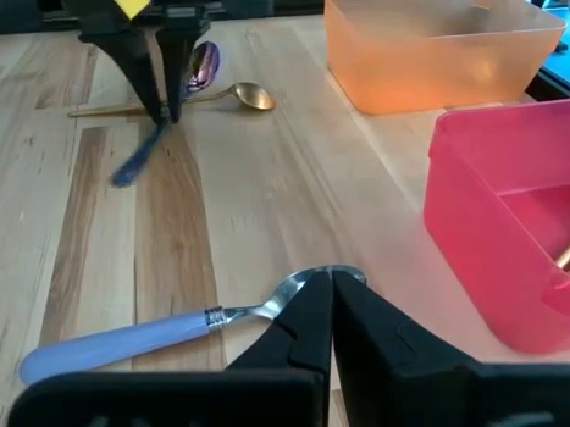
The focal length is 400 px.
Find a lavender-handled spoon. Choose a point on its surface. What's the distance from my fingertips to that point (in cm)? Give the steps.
Where the fingertips would meet: at (332, 288), depth ≈ 10.9 cm
Lavender-handled spoon: at (159, 338), depth ≈ 19.0 cm
Forward = object depth − fingertip depth = 19.0 − 10.9 = 8.1 cm
Right of the fingertips ≈ -7.5 cm
Down from the fingertips ≈ 3.8 cm
Straight-line distance = √(forward² + right² + down²) = √(8.1² + (-7.5)² + 3.8²) = 11.7 cm
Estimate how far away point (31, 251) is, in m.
0.232
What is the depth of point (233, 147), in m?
0.310
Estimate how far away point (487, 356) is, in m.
0.195
